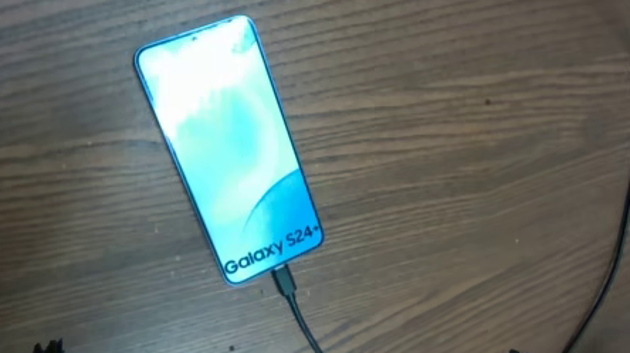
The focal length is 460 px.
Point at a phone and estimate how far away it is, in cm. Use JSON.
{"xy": [203, 67], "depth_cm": 27.5}
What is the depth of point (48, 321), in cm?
27.9
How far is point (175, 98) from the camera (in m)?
0.27
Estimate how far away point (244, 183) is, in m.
0.30
